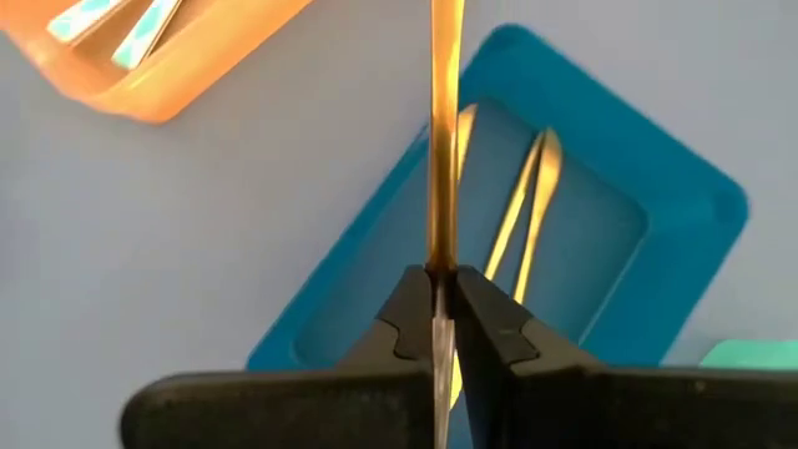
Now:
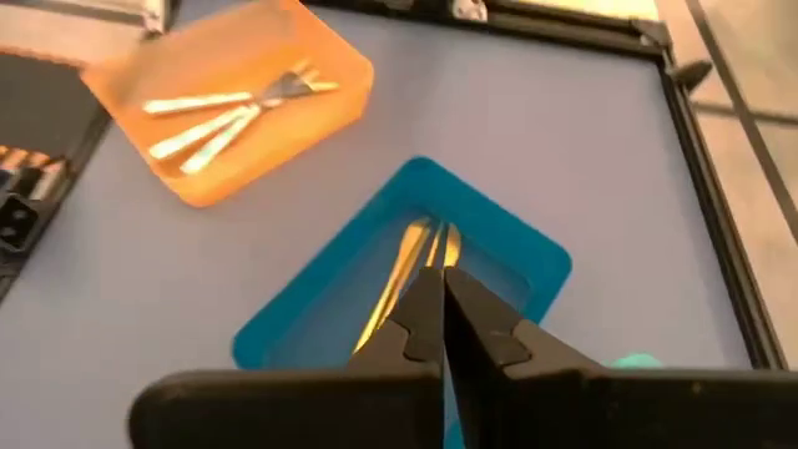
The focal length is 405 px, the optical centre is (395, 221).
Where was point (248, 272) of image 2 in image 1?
[250, 220]
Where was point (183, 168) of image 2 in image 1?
[118, 59]
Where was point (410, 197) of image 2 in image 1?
[484, 87]
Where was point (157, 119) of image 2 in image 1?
out of view
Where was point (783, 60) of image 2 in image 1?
out of view
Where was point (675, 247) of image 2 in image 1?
out of view
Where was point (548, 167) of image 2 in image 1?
[693, 19]
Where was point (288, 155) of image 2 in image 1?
[282, 18]
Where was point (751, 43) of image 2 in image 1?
out of view
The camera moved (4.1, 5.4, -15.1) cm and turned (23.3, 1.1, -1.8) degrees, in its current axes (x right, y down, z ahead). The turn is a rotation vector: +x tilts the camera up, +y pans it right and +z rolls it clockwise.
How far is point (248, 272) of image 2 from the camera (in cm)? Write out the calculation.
In image 1: (250, 220)
Lens distortion: small
With the camera's turn undone = (250, 220) rotated by (-23.3, -1.1, 1.8) degrees = (226, 389)
Shift in y = 389 − 272 = 117 px
Pixels from centre = 389 − 221 = 168 px
Depth = (focal length × move down − pixels from centre × move ahead) / shift = (405 × 5.4 − 168 × (-15.1)) / 117 = (2187 − (-2536.8)) / 117 = 4723.8 / 117 = 40.4 cm
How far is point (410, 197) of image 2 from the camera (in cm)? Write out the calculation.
In image 1: (484, 87)
Lens distortion: small
With the camera's turn undone = (484, 87) rotated by (-23.3, -1.1, 1.8) degrees = (473, 259)
Shift in x = 473 − 410 = 63 px
Pixels from centre = 473 − 395 = 78 px
Depth = (focal length × move right − pixels from centre × move ahead) / shift = (405 × 4.1 − 78 × (-15.1)) / 63 = (1660.5 − (-1177.8)) / 63 = 2838.3 / 63 = 45.1 cm
